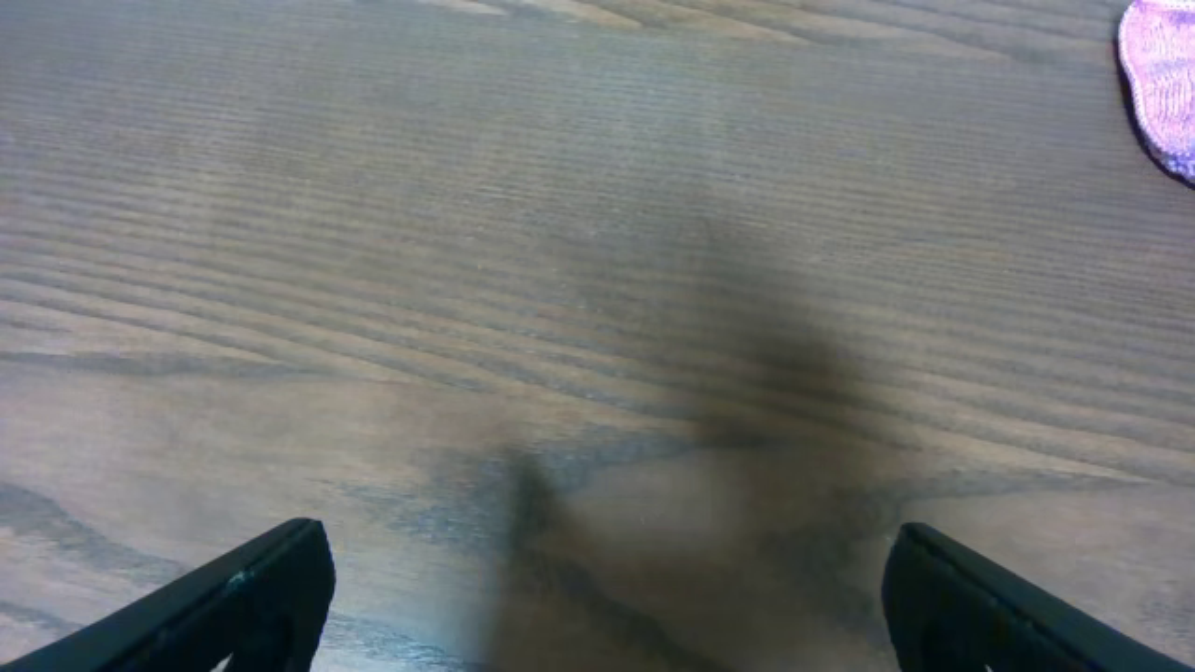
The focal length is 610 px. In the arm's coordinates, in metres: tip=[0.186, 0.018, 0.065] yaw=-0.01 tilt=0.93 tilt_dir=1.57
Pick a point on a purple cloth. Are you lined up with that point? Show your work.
Purple cloth: pixel (1164, 127)
Spot straight below the gripper: (597, 593)
Error right in the image ≈ 0.217 m
Error up in the image ≈ 0.167 m
Image right, in the arm's axes = (cos(yaw), sin(yaw)) = (cos(-0.01), sin(-0.01)) = (1.000, -0.010)
Image up, in the arm's axes = (-sin(yaw), cos(yaw)) = (0.010, 1.000)
Move = error right × image right + error up × image up = 0.217 × (1.000, -0.010) + 0.167 × (0.010, 1.000) = (0.219, 0.165) m
Goal = tip + move = (0.186, 0.018) + (0.219, 0.165) = (0.405, 0.183) m
Length of the move = √(0.219² + 0.165²) = 0.274 m
Lined up (within 0.02 m)? 0.274 ≥ 0.02, so no
